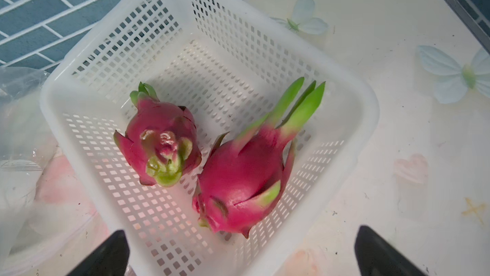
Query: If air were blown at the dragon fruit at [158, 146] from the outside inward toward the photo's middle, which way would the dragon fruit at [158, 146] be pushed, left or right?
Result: right
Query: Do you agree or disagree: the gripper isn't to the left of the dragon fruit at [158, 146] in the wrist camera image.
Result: agree
